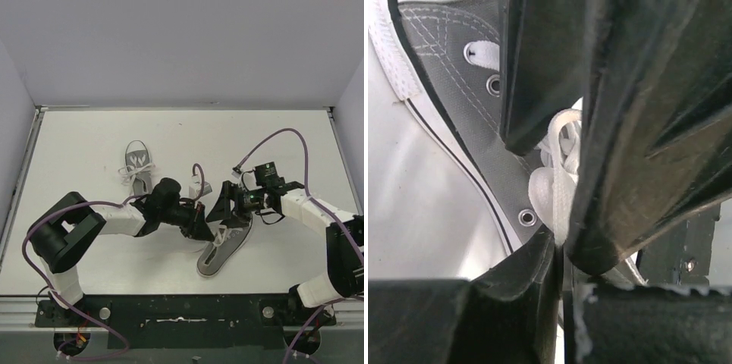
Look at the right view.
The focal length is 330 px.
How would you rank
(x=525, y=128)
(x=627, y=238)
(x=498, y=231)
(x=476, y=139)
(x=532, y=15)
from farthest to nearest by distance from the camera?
1. (x=498, y=231)
2. (x=476, y=139)
3. (x=525, y=128)
4. (x=532, y=15)
5. (x=627, y=238)

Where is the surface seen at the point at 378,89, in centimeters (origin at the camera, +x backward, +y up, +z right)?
(-16.0, 4.3, -8.0)

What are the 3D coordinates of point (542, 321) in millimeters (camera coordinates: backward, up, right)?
(-75, -32, -2)

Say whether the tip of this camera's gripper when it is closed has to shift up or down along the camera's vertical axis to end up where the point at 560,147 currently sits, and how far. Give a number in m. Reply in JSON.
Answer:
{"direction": "up", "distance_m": 0.032}

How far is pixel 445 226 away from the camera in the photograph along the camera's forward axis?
0.575 ft

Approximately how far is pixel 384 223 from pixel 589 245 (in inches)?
4.64

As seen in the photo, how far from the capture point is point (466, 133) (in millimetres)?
151

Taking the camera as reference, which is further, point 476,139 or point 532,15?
point 476,139

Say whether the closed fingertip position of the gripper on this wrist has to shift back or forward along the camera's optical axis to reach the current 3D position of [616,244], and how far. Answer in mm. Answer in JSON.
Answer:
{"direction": "back", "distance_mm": 72}

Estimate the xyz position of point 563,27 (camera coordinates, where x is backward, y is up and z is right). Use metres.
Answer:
(-0.112, 0.052, 0.005)

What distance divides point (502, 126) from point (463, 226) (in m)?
0.076

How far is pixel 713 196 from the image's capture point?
0.240 ft

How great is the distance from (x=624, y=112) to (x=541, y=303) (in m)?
0.044

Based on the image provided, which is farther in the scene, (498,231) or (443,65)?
(498,231)

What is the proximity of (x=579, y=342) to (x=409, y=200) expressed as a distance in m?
0.152

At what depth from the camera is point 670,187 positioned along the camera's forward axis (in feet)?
0.231

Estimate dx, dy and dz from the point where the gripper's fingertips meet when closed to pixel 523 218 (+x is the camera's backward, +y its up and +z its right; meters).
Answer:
(-0.011, 0.001, -0.019)

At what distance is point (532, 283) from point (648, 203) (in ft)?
0.106

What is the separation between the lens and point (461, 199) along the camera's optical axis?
0.182m

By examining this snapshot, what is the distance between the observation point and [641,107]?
53 mm

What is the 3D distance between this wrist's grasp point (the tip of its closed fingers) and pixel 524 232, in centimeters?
2.2

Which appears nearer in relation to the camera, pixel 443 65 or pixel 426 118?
pixel 443 65

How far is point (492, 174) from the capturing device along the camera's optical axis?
0.155m

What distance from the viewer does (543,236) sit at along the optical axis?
116 millimetres

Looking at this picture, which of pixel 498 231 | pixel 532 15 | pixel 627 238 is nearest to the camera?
pixel 627 238

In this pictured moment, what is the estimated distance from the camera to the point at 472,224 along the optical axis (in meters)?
0.184
